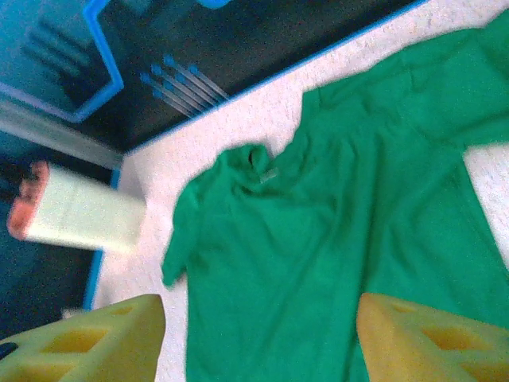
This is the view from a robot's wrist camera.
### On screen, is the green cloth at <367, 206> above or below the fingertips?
The green cloth at <367, 206> appears above the fingertips in the camera image.

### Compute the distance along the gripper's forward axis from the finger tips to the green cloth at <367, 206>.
230 mm more.

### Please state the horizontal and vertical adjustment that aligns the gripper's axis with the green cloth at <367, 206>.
To center the green cloth at <367, 206> on the tool axis, the gripper moves 119 mm to the right and 90 mm down.

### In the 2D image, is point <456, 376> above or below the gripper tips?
In the 2D image, point <456, 376> is below the gripper tips.

